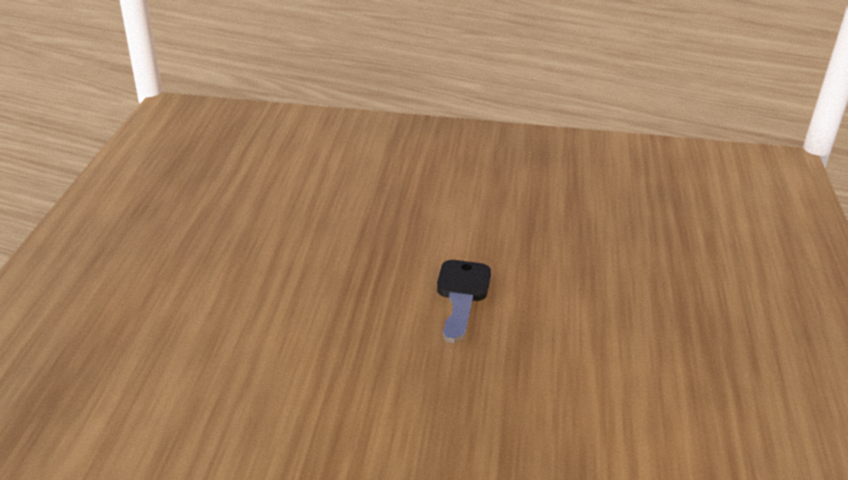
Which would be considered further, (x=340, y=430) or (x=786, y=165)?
(x=786, y=165)

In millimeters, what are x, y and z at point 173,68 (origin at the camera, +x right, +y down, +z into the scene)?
(-806, -552, 2875)

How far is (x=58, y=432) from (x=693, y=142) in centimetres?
28.8

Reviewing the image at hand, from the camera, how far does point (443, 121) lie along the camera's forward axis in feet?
1.362

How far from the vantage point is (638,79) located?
9.461ft

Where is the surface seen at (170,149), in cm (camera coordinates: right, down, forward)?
(-11.1, -3.9, 39.0)

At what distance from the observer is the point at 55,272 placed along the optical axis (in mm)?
320

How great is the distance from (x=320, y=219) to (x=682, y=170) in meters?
0.157

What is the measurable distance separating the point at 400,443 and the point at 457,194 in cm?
13.3

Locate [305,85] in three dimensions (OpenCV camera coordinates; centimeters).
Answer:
(-37.1, -48.4, 279.9)

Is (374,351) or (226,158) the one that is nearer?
(374,351)

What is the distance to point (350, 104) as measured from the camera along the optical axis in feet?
8.875

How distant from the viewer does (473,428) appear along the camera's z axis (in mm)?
265

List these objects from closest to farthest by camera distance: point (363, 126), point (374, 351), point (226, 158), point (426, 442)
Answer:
point (426, 442)
point (374, 351)
point (226, 158)
point (363, 126)

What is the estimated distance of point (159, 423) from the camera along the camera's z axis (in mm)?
264

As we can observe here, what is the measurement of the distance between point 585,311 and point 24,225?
212.8 centimetres

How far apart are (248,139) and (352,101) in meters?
2.357

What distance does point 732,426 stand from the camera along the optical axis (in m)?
0.268

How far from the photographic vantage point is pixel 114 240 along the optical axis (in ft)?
1.103

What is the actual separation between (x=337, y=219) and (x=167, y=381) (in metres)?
0.100

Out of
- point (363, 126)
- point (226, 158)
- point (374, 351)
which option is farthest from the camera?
point (363, 126)

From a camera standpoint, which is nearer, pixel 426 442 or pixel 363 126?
pixel 426 442

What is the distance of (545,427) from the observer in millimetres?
266
